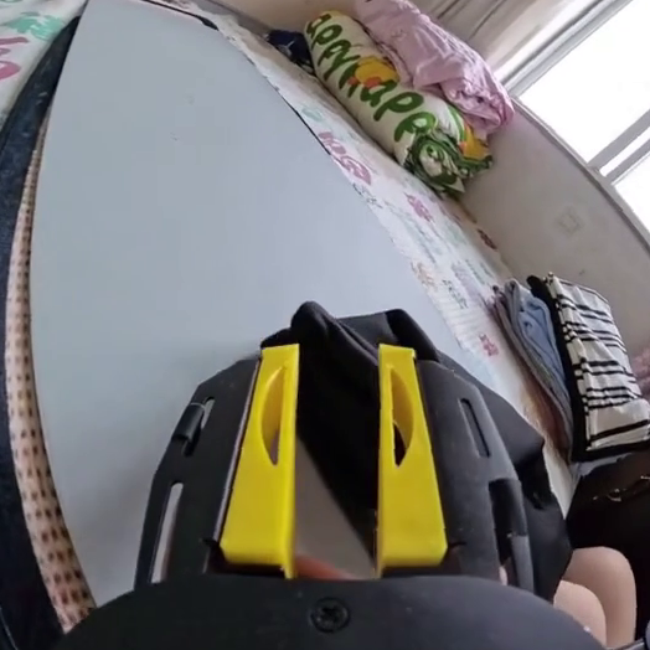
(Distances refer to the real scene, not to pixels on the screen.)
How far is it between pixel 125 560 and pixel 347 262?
42.4 cm

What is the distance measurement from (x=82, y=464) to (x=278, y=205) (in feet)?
1.288

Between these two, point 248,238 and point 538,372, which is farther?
point 538,372

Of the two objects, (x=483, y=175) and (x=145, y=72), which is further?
(x=483, y=175)

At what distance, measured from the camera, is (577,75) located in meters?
1.533

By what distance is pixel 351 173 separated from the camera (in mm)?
813

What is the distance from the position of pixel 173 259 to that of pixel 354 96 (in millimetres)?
1552

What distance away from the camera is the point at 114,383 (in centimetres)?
20.1

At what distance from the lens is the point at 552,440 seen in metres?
0.661

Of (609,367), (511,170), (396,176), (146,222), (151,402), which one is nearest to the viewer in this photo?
(151,402)

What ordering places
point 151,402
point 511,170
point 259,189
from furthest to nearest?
point 511,170
point 259,189
point 151,402

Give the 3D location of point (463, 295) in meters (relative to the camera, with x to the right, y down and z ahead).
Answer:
(0.333, -0.073, 0.804)

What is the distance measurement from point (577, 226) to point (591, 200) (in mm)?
157

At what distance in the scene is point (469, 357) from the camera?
0.610m

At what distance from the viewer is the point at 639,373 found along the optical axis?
1.067 meters

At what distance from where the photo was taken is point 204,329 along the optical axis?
0.884 feet

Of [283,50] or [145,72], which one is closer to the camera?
[145,72]

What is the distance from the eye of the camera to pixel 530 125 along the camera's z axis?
1.519 m

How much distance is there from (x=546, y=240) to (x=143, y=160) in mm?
1837

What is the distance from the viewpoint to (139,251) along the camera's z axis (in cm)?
27.3

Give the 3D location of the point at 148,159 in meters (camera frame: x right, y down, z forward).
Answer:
(-0.204, -0.191, 0.351)

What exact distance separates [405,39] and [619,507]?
6.705 ft

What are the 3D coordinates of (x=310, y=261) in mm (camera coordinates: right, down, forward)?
(-18, -78, 425)
